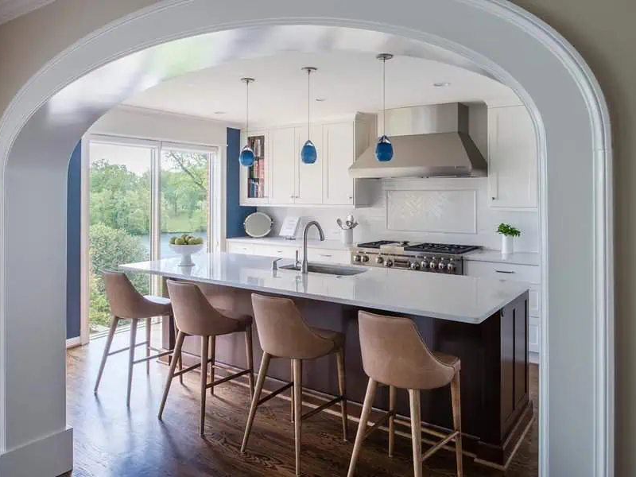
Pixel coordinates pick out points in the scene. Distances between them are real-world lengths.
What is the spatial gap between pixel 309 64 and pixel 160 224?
9.67ft

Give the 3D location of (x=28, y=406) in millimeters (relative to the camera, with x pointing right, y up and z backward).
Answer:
(-1533, -889, -2760)

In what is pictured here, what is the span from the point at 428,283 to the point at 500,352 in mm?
651

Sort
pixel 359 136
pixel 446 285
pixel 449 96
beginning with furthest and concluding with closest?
pixel 359 136
pixel 449 96
pixel 446 285

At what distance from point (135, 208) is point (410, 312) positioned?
4023mm

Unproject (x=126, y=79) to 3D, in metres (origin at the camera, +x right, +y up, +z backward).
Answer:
(-0.86, 0.71, -2.33)

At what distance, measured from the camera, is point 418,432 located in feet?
7.93

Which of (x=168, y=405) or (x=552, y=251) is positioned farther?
(x=168, y=405)

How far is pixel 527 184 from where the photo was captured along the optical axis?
492cm

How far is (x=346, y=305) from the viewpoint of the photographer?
3.43m

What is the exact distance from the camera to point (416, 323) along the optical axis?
3191 mm

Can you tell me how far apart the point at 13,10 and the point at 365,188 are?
4.17 metres

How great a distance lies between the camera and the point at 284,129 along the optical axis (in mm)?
6533

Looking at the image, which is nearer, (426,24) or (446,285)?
(426,24)

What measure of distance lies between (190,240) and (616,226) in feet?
10.8

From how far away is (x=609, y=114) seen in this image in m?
1.24

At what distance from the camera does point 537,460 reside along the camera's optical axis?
9.51ft

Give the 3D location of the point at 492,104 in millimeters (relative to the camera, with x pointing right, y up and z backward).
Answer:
(1650, 1267, -5002)

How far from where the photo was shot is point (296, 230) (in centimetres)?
684

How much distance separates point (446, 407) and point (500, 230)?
2.48 m

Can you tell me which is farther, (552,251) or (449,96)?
(449,96)

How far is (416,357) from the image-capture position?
7.92 feet

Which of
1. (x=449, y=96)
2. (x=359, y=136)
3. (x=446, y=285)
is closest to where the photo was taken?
(x=446, y=285)
